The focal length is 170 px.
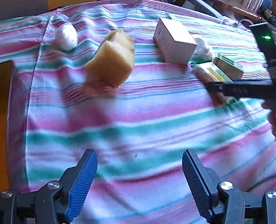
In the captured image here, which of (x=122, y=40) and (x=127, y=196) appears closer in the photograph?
(x=127, y=196)

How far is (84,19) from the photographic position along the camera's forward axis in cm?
32.6

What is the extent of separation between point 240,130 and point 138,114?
0.569ft

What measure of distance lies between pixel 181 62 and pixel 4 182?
34.6cm

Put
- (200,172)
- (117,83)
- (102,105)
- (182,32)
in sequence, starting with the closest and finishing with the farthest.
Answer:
(200,172) → (102,105) → (117,83) → (182,32)

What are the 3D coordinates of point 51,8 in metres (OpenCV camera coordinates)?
(-0.466, -0.548, 0.695)

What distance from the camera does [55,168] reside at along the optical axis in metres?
0.163

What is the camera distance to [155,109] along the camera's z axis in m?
0.236

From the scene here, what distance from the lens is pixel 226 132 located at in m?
0.236

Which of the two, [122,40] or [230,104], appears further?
[230,104]

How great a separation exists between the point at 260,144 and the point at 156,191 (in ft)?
0.666

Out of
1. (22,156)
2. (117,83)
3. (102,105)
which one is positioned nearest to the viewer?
(22,156)

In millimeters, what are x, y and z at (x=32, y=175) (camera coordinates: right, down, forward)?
(-115, 70, 150)

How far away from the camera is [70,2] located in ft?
2.337

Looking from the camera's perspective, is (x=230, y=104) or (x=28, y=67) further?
(x=230, y=104)

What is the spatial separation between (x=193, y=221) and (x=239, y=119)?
0.630ft

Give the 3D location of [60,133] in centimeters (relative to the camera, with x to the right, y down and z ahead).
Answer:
(-9.5, 2.7, 19.1)

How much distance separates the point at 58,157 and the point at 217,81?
281mm

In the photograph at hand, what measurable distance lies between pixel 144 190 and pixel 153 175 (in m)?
0.021

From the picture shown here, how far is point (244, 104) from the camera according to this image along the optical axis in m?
0.286

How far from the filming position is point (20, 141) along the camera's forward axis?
0.523ft

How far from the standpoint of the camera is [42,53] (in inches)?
10.12

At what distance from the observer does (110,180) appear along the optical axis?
0.545ft
